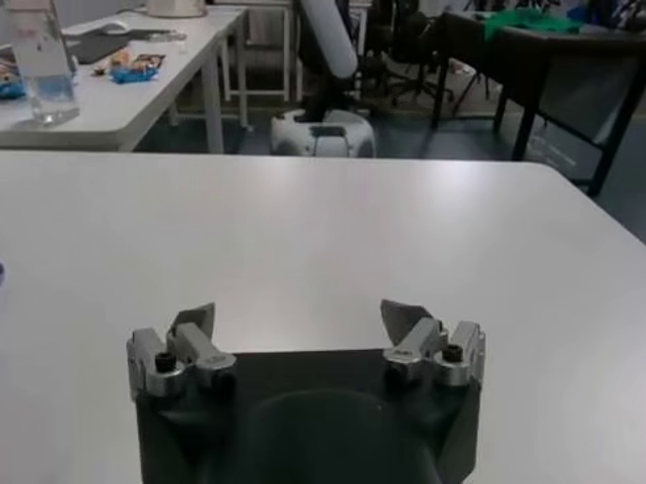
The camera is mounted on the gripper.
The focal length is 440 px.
1. If I drew a straight line from pixel (312,242) to pixel (347,71), how long would it be? Use meters.
1.977 m
2. What's the camera's distance to pixel (90,154)? Use meters.
0.573 m
3. Give the depth of pixel (347,71) relative to the camera. Use meters.
2.193 m
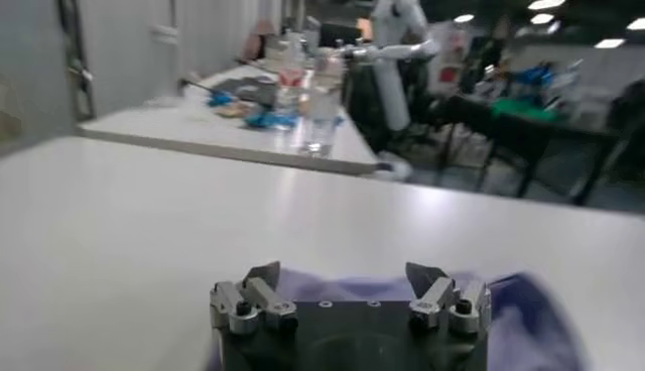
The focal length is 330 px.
4. If I drew a straight line from pixel (416,17) to pixel (380,46), how long would it be? Use meters.
0.272 m
5. What's the camera's distance to pixel (416,17)? Use meters.
1.927 m
6. Give the depth of pixel (512,53) relative to the camera. Use meters.
5.839 m
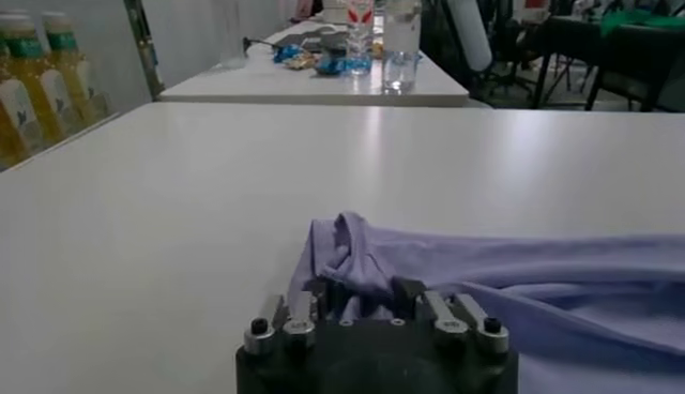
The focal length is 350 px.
7. If I drew a straight line from pixel (56,233) to the cloth seen at (460,268), how long would it be? Use meters.
0.325 m
8. What's the camera's distance to the cloth seen at (460,268)? Use meters.
0.262 m
9. Give the depth of pixel (54,294) relative to the camera. Use meters.
0.230 m
